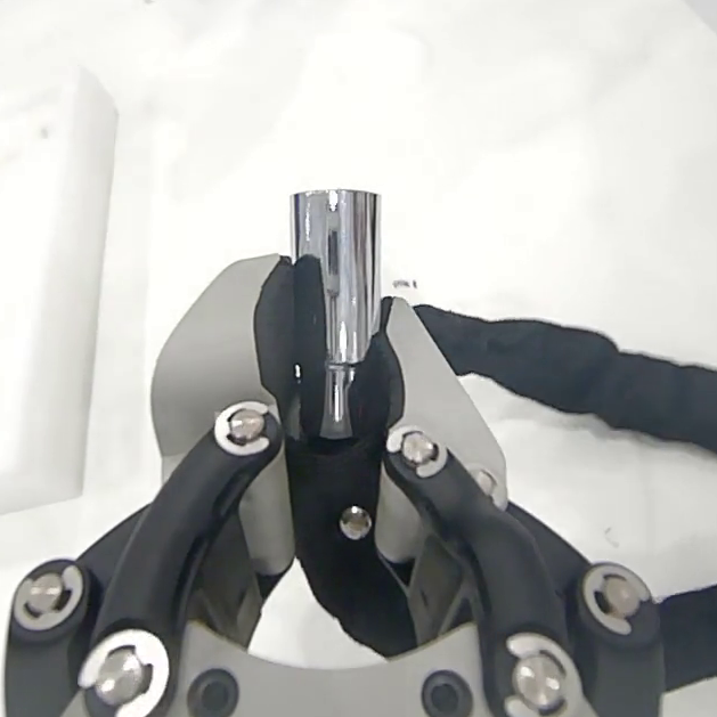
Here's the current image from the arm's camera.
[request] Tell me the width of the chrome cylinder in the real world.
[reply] ~1.7 cm
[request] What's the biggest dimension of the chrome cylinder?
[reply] ~5.0 cm
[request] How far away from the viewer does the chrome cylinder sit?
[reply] ~11.1 cm
